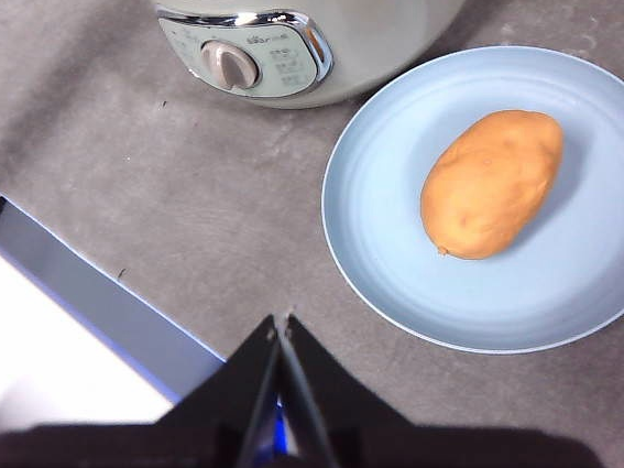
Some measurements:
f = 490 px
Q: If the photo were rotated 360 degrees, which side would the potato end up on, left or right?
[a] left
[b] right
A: b
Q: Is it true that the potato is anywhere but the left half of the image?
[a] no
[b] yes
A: b
